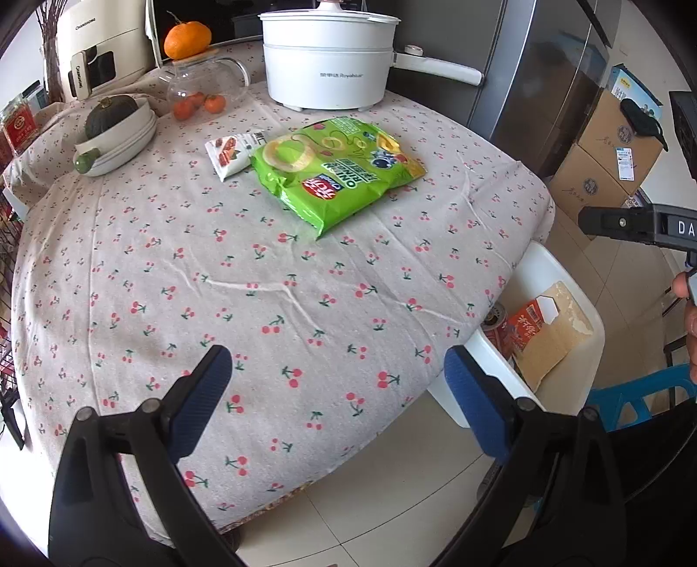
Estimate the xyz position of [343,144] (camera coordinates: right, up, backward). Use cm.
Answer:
(0.7, 15.4, -29.1)

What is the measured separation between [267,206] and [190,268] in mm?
99

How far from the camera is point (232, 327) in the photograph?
7.39 inches

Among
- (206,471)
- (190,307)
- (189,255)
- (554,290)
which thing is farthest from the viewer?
(554,290)

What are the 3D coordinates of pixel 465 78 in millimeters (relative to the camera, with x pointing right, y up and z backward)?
(259, 397, -389)

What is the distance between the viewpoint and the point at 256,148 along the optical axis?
286 millimetres

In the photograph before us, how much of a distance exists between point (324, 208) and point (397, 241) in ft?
0.245

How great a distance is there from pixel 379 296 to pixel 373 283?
13mm

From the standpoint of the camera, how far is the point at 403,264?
232 millimetres

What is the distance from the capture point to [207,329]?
18.4cm

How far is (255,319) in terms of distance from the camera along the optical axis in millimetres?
193

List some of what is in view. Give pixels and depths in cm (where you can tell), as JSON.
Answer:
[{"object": "green squash", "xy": [108, 116]}, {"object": "cherry-print tablecloth", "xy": [218, 284], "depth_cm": 20.7}, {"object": "white electric pot", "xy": [327, 57], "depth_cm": 28.7}, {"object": "small white snack wrapper", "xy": [231, 153], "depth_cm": 28.0}]

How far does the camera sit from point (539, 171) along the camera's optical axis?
0.803 meters

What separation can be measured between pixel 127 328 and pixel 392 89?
84.8 centimetres

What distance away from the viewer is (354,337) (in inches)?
7.51

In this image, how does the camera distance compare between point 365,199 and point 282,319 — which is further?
point 365,199

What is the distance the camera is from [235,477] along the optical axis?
0.416 ft

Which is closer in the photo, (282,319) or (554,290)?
(282,319)
